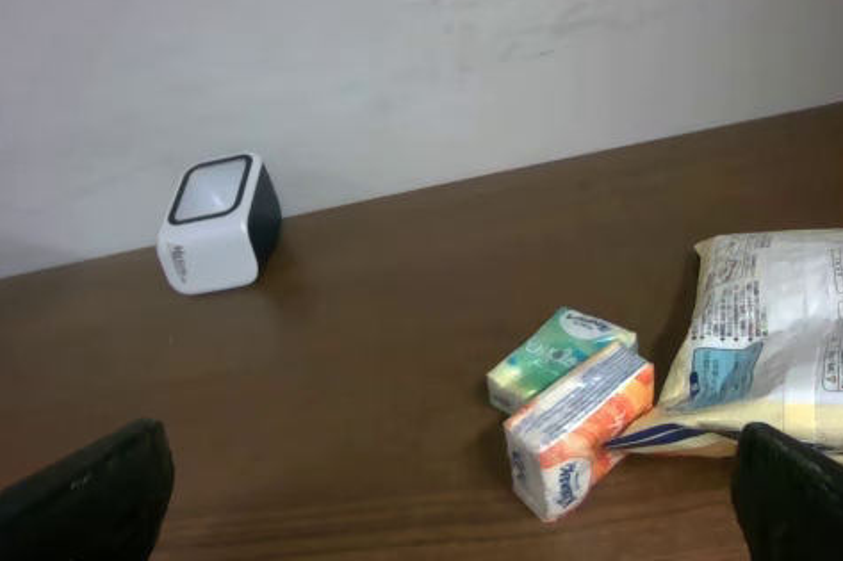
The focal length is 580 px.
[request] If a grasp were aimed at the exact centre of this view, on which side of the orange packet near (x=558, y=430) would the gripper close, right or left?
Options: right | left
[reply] left
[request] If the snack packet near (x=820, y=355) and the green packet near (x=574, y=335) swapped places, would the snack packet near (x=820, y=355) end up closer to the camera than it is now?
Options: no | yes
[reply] no
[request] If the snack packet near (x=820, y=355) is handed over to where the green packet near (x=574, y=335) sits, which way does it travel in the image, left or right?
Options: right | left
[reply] left
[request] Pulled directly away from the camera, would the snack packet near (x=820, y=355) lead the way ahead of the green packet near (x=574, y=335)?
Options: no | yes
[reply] no
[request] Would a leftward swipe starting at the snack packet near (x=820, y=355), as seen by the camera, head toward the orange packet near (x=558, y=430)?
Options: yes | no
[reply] yes
